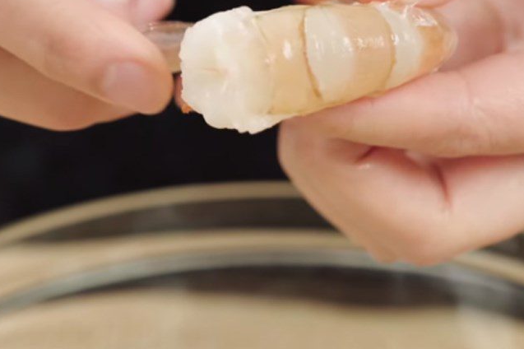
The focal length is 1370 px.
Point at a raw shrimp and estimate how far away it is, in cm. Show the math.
Location: (303, 58)
Edges: (183, 77), (454, 35)
Size in the image = sqrt((454 - 183)**2 + (77 - 35)**2) = 274 px
True size ~ 5.2 cm
Depth = focal length * true size / size in the image = 1370 * 5.2 / 274 = 26.0 cm
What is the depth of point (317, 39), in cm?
25.9
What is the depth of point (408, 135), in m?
0.288
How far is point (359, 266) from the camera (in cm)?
37.9
